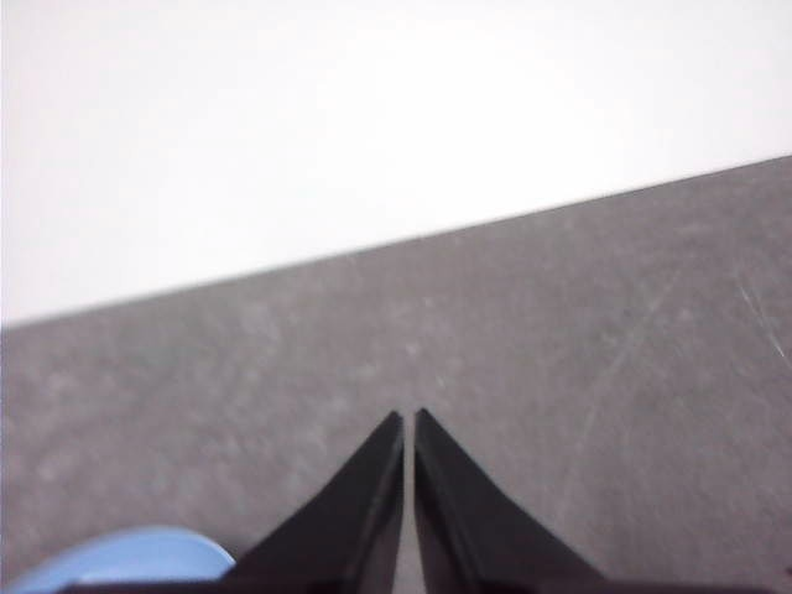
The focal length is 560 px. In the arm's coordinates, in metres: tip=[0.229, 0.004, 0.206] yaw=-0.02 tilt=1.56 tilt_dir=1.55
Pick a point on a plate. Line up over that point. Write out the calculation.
Plate: at (125, 561)
Where the gripper would land: below the image
Gap right in the image ~ -0.223 m
Gap up in the image ~ 0.155 m
Image right, in the arm's axes = (cos(yaw), sin(yaw)) = (cos(-0.02), sin(-0.02)) = (1.000, -0.020)
Image up, in the arm's axes = (-sin(yaw), cos(yaw)) = (0.020, 1.000)
Move = gap right * image right + gap up * image up = -0.223 * (1.000, -0.020) + 0.155 * (0.020, 1.000) = (-0.220, 0.159) m
Target = tip + move = (0.229, 0.004) + (-0.220, 0.159) = (0.009, 0.163) m
Length of the move = sqrt((-0.220)**2 + 0.159**2) = 0.271 m
Already lined up (within 0.02 m)? 0.271 >= 0.02, so no
